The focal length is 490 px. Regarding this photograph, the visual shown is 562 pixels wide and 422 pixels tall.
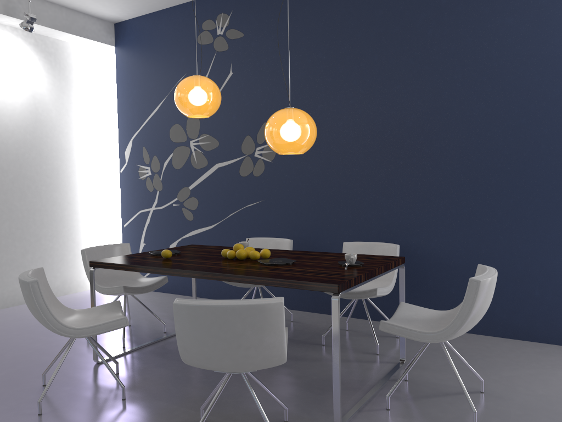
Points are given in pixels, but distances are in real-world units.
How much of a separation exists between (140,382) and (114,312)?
504 mm

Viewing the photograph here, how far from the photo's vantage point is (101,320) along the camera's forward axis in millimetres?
3174

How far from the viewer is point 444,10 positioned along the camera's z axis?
4.20 m

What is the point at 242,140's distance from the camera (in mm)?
5405

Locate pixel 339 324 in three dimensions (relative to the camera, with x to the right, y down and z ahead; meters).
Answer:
(0.31, 0.60, 2.57)

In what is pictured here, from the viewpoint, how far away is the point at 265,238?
4.85 m

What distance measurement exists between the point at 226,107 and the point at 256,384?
129 inches

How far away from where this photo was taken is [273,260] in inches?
133

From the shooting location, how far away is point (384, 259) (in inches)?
135

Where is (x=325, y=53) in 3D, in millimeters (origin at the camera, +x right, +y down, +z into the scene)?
(442, -1555, 4814)

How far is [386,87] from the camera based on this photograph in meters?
4.51

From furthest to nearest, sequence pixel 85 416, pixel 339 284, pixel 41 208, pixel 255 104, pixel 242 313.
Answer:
pixel 41 208 → pixel 255 104 → pixel 85 416 → pixel 339 284 → pixel 242 313

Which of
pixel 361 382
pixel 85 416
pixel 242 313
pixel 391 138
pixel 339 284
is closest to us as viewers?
pixel 242 313

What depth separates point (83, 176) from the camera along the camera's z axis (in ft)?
20.9

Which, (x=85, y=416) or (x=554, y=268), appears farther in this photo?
(x=554, y=268)

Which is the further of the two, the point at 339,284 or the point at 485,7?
the point at 485,7

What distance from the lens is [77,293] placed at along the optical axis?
20.5ft

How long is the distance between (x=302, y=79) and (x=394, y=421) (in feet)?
11.2

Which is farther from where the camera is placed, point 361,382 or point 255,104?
point 255,104

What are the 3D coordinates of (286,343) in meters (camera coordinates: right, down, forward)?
(0.03, 0.69, 2.54)

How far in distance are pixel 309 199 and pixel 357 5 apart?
6.29 feet

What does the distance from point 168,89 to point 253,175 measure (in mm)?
1658

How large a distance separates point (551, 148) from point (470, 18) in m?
1.28
